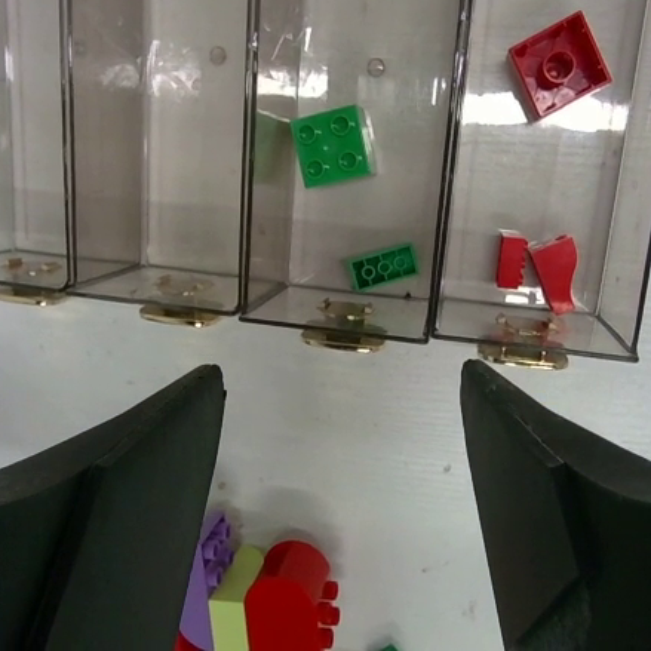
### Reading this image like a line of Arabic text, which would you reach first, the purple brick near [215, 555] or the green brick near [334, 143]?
the green brick

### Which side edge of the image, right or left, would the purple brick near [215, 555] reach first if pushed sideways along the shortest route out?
left

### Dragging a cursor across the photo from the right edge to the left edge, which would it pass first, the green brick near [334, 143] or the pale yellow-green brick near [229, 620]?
the green brick

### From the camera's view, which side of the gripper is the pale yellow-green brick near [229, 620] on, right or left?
left

